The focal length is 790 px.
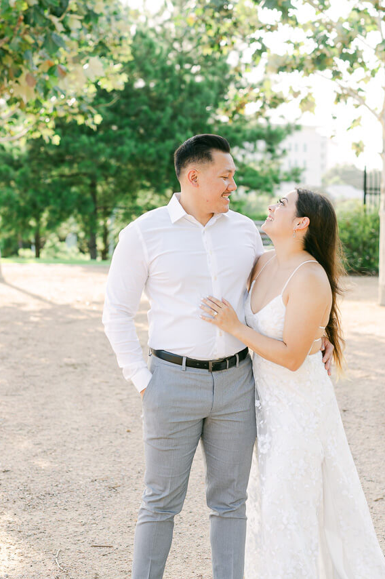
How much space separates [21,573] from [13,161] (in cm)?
2590

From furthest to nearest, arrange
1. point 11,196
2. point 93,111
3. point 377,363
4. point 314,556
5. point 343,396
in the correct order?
point 11,196 → point 93,111 → point 377,363 → point 343,396 → point 314,556

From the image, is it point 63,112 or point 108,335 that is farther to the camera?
point 63,112

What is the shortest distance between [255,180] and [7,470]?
78.3 feet

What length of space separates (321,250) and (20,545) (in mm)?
2175

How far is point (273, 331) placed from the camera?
3048 millimetres

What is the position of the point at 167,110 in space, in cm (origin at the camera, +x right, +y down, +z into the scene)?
(-80, -585, 2605)

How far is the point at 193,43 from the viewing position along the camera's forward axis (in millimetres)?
28858

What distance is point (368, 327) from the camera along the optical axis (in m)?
11.1

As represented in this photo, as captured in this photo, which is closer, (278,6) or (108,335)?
(108,335)

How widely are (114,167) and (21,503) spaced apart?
2314 centimetres

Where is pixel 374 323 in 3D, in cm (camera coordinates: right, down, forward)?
(266, 50, 1145)

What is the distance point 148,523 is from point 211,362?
0.67 meters

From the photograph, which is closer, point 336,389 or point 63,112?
point 336,389

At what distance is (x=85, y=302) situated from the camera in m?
13.7

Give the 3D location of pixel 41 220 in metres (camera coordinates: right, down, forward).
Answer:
(-6.13, -2.82, 32.55)

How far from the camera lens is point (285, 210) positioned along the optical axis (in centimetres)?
312

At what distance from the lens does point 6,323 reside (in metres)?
11.3

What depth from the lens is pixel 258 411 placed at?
3.11 metres

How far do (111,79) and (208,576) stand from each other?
1180 centimetres

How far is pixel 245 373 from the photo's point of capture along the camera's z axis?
3112 mm

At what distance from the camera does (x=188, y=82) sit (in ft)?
88.8

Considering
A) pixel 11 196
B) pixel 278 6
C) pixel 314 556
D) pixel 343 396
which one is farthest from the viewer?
pixel 11 196
